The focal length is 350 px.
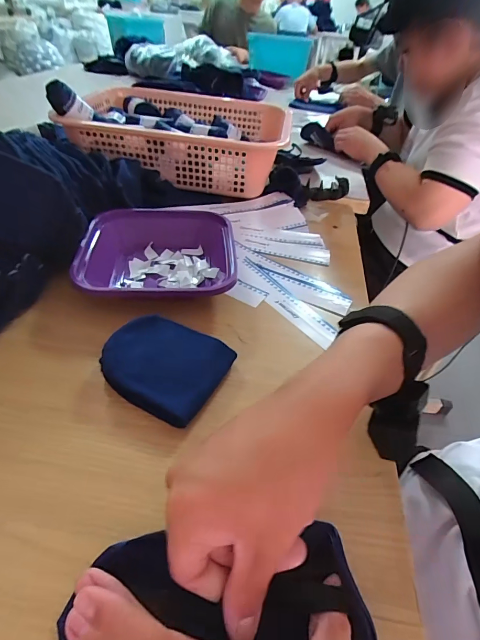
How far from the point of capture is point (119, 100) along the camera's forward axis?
739mm

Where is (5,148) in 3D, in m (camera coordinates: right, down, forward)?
(-0.327, -0.239, 0.493)

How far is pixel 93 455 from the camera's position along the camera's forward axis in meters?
0.278

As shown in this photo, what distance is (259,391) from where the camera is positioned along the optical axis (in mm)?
338

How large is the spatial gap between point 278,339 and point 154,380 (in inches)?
5.87

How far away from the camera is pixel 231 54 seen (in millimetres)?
1270

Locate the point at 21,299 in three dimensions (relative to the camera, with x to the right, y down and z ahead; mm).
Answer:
(-236, -22, 382)

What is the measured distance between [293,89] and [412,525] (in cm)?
132.8

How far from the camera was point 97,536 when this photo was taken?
0.236m

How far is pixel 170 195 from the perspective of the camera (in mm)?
580

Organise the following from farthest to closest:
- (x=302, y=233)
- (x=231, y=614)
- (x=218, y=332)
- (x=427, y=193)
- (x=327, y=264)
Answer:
(x=427, y=193) → (x=302, y=233) → (x=327, y=264) → (x=218, y=332) → (x=231, y=614)

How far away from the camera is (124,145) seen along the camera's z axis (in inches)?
22.64

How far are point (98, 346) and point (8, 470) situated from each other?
5.23 inches

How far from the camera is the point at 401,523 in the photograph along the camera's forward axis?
259 millimetres

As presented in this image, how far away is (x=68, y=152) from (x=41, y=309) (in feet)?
0.855

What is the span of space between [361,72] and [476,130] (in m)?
0.913

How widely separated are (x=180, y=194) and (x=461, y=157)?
1.612ft

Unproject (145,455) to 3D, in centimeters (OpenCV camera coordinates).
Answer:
(-7.5, 10.7, 28.0)

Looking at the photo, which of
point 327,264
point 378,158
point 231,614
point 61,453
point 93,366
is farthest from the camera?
point 378,158

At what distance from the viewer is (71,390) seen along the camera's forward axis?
1.051 ft

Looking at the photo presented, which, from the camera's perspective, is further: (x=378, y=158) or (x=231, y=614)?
(x=378, y=158)

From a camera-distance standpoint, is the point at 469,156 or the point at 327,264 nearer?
the point at 327,264

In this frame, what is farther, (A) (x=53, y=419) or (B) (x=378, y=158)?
(B) (x=378, y=158)
